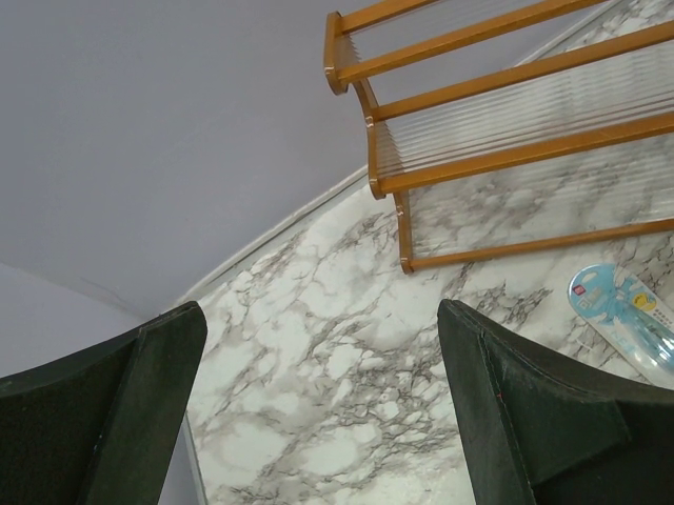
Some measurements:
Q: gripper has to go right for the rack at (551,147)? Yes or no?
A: yes
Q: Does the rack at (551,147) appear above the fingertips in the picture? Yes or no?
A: yes
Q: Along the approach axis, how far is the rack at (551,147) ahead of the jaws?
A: 11.2 in
